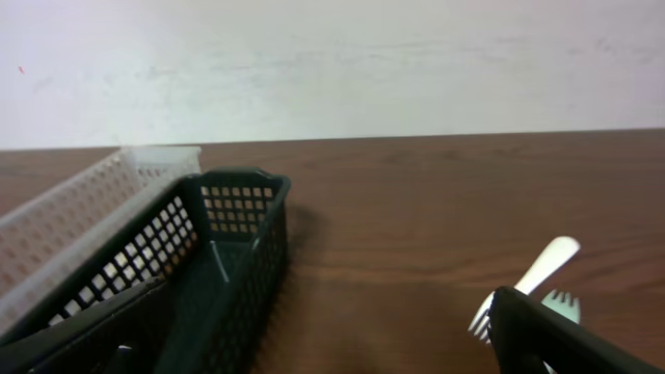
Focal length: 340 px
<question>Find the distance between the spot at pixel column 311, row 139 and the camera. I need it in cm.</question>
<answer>62 centimeters</answer>
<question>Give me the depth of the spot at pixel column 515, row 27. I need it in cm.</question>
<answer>48 centimeters</answer>
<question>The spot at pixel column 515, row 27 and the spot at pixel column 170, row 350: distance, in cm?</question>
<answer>57 centimeters</answer>
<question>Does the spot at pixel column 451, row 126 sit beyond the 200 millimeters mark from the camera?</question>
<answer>Yep</answer>
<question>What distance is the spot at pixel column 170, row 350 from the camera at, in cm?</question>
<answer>27 centimeters</answer>
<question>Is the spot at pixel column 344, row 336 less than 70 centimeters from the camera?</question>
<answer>Yep</answer>
